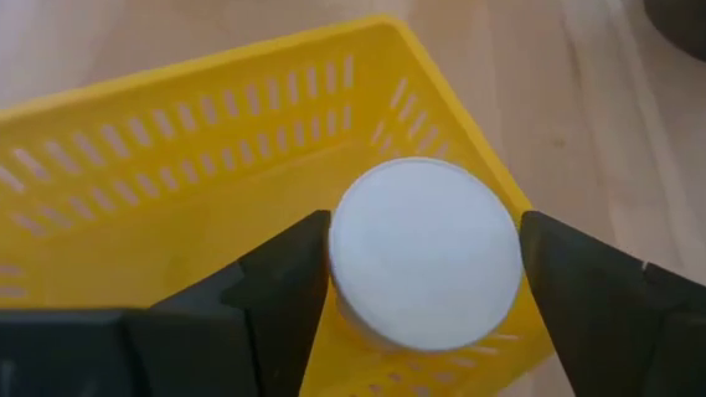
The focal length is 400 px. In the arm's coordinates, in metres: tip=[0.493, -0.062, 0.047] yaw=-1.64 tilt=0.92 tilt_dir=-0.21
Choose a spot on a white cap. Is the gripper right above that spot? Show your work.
White cap: pixel (428, 268)
Spot straight below the gripper: (425, 241)
Error right in the picture ~ -0.004 m
Error up in the picture ~ -0.012 m
Picture right, in the arm's axes = (cos(yaw), sin(yaw)) = (cos(-1.64), sin(-1.64)) = (-0.069, -0.998)
Picture up, in the arm's axes = (-sin(yaw), cos(yaw)) = (0.998, -0.069)
Move = error right * picture right + error up * picture up = -0.004 * (-0.069, -0.998) + (-0.012) * (0.998, -0.069) = (-0.012, 0.005) m
Target = tip + move = (0.493, -0.062) + (-0.012, 0.005) = (0.481, -0.057) m
Length of the move = sqrt((-0.012)**2 + 0.005**2) = 0.013 m
Lined up (within 0.02 m)? 0.013 < 0.02, so yes
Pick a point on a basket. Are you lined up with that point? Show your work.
Basket: pixel (166, 163)
Spot straight below the gripper: (425, 241)
Error right in the picture ~ -0.081 m
Error up in the picture ~ 0.031 m
Picture right, in the arm's axes = (cos(yaw), sin(yaw)) = (cos(-1.64), sin(-1.64)) = (-0.069, -0.998)
Picture up, in the arm's axes = (-sin(yaw), cos(yaw)) = (0.998, -0.069)
Move = error right * picture right + error up * picture up = -0.081 * (-0.069, -0.998) + 0.031 * (0.998, -0.069) = (0.037, 0.079) m
Target = tip + move = (0.493, -0.062) + (0.037, 0.079) = (0.530, 0.017) m
Length of the move = sqrt(0.037**2 + 0.079**2) = 0.087 m
Lined up (within 0.02 m)? 0.087 >= 0.02, so no
